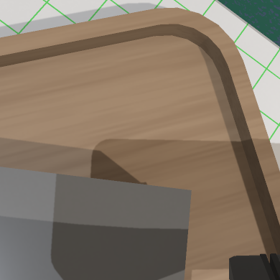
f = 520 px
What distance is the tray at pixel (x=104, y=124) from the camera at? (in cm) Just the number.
14.4
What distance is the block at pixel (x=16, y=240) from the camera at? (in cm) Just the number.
10.7
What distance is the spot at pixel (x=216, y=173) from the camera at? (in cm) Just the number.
14.6
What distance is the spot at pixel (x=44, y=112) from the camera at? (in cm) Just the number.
14.3
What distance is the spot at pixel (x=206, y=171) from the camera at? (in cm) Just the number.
14.6
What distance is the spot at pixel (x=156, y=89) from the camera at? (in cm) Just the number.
14.9
